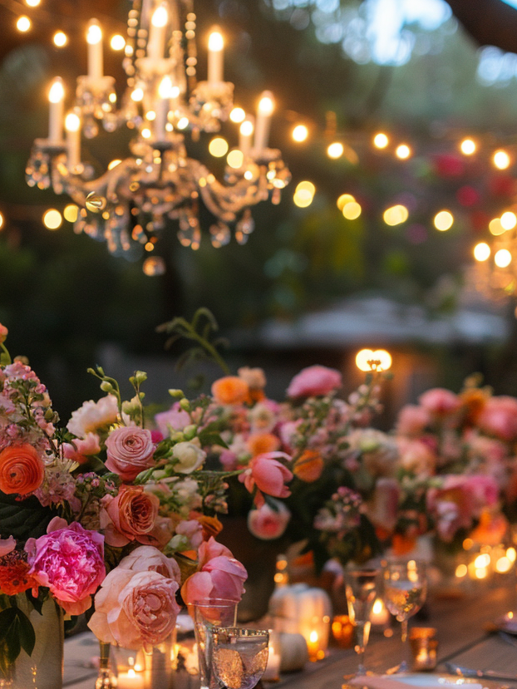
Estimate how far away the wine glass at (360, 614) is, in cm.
195.3
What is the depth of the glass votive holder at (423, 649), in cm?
207.4
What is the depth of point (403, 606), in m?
1.955
